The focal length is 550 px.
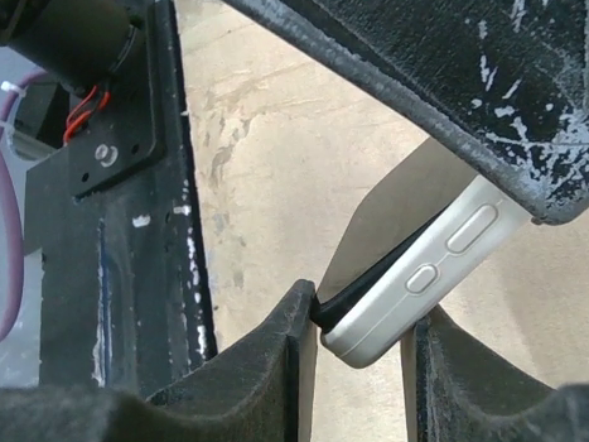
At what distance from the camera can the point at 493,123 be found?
0.07 meters

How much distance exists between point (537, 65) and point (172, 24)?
34.6cm

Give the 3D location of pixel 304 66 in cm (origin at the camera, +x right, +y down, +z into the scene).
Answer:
(0.6, -8.3, 29.9)

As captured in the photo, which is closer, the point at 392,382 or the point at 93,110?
the point at 392,382

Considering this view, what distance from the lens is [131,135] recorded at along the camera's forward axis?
13.38 inches

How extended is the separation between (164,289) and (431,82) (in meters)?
0.24

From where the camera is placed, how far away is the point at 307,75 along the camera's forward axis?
0.29 meters

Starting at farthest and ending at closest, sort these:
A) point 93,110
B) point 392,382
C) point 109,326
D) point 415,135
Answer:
point 93,110 → point 109,326 → point 415,135 → point 392,382

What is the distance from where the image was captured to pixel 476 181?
0.09 metres

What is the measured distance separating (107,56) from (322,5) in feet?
1.04

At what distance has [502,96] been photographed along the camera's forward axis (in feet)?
0.24

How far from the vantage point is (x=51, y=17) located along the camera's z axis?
1.074 feet

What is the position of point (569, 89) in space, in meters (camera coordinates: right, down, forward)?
(0.037, -0.018, 0.069)

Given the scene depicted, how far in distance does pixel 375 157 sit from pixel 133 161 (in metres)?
0.15

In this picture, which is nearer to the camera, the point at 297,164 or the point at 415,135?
the point at 415,135

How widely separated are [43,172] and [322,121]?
0.21 metres

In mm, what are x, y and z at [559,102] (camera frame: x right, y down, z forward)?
(36, -16, 70)

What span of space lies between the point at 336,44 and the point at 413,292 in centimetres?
5.2

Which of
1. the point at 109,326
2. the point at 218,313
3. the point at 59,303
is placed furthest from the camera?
the point at 59,303

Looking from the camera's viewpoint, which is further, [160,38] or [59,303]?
[160,38]

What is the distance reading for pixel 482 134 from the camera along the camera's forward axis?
7.5cm

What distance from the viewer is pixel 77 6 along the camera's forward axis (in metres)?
0.34

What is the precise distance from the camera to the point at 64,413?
0.116 feet
